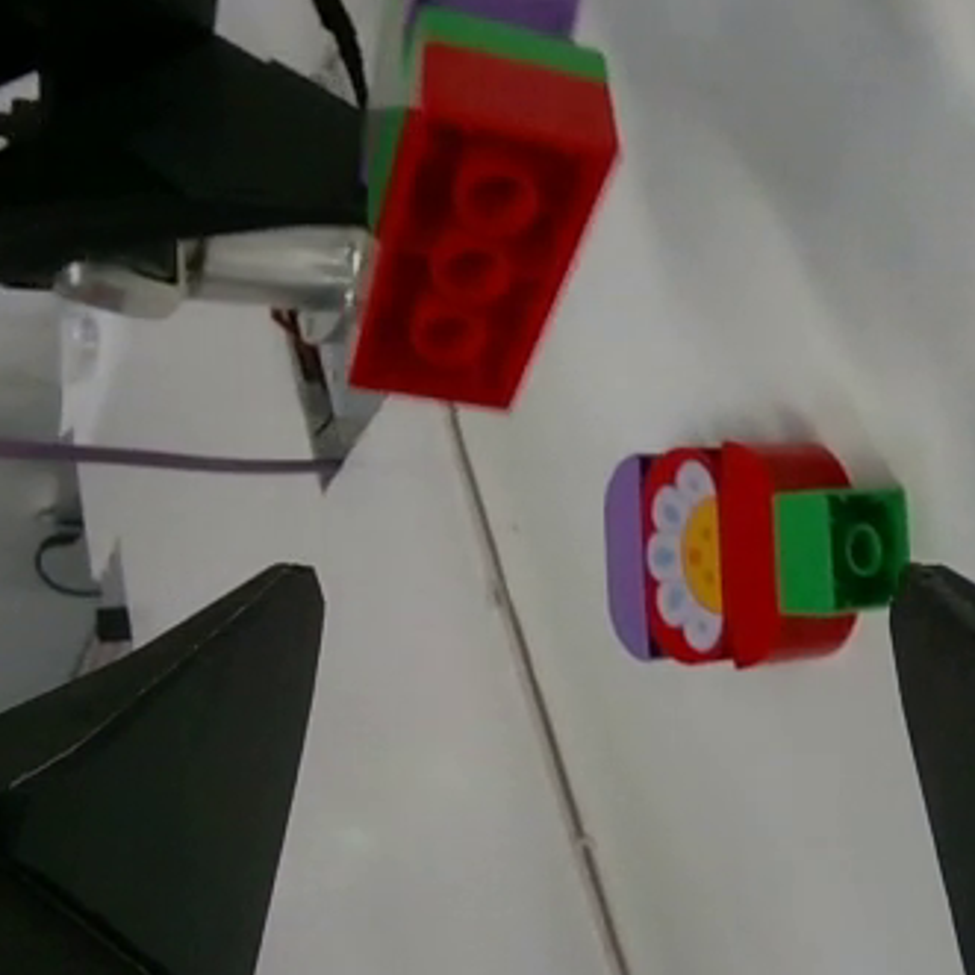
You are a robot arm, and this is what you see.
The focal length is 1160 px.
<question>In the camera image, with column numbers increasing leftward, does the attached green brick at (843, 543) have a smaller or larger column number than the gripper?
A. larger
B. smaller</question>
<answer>B.</answer>
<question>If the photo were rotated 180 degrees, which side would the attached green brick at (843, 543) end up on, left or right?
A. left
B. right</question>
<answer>A.</answer>
